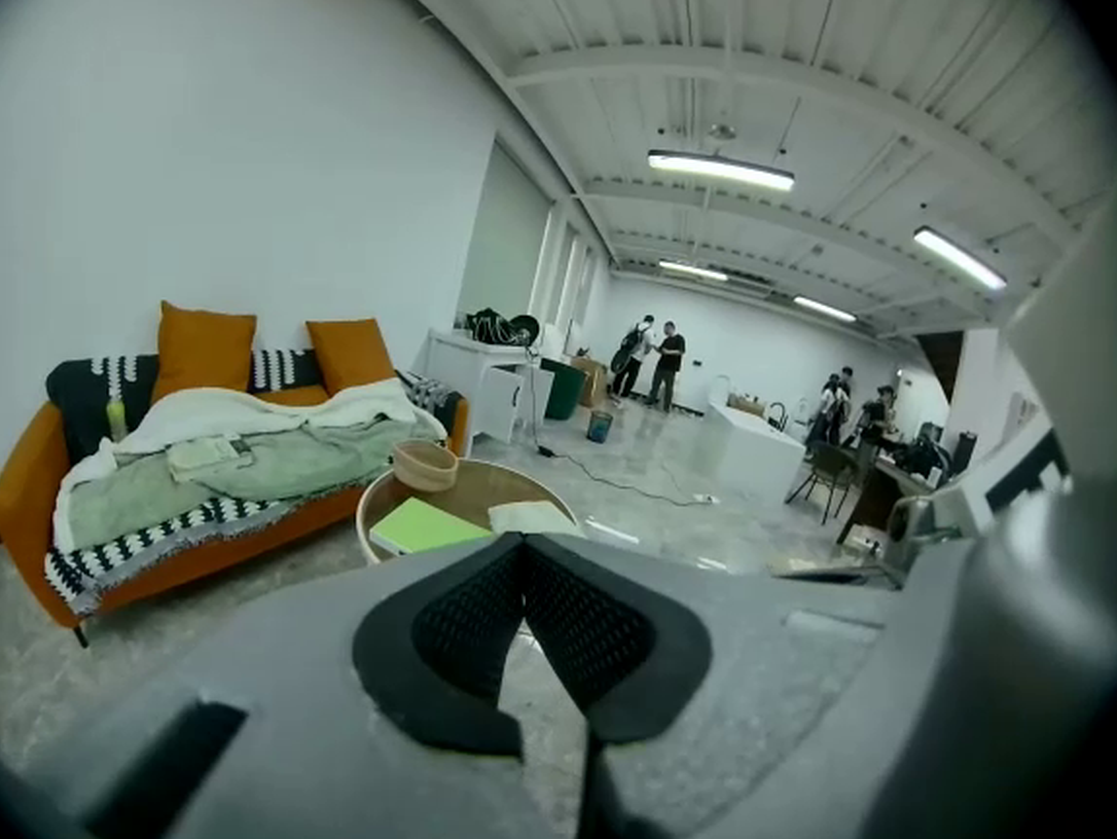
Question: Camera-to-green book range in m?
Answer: 0.617m, roughly.

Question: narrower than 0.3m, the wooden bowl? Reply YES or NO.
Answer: YES.

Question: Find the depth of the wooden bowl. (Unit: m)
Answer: Around 0.779m.

